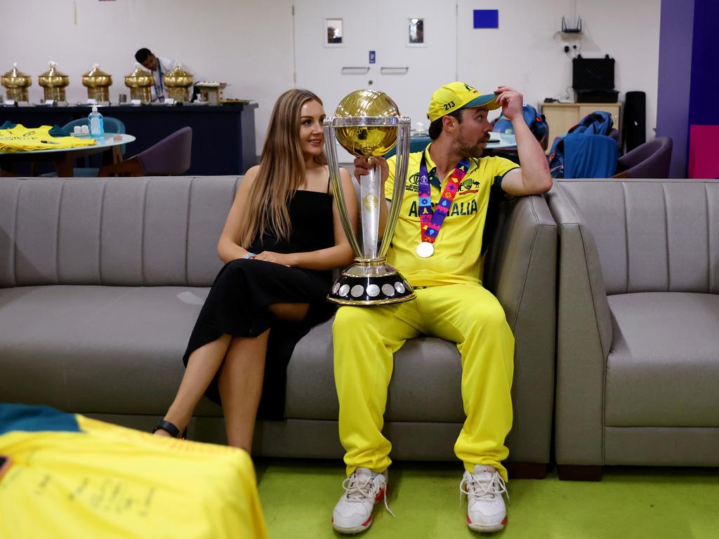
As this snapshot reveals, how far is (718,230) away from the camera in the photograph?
8.76ft

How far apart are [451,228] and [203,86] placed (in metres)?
5.74

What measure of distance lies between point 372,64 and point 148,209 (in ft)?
22.0

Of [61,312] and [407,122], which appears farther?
[61,312]

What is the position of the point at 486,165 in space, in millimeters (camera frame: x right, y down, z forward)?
(403, -329, 2471)

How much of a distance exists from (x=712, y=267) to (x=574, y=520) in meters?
1.11

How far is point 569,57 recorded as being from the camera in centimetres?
914

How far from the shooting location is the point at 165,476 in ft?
2.70

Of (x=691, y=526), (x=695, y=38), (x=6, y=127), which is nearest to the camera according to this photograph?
(x=691, y=526)

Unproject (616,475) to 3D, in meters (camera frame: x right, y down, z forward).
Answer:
(0.74, 0.60, 2.27)

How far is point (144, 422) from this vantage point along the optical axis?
2328 millimetres

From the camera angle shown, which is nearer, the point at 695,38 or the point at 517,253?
the point at 517,253

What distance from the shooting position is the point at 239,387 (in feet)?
7.02

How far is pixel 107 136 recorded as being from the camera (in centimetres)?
538

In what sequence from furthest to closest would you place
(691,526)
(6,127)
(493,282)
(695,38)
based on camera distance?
(6,127) → (695,38) → (493,282) → (691,526)

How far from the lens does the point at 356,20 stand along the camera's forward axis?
9109 mm

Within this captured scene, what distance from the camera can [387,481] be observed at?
215 centimetres

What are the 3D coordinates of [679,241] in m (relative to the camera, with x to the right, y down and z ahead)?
(1.09, -0.09, 2.67)

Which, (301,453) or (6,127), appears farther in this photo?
(6,127)

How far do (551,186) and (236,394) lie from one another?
3.61 ft

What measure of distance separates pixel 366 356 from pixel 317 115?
0.92m

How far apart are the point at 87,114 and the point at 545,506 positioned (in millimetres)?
6564

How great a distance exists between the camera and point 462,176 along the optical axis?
2438 mm
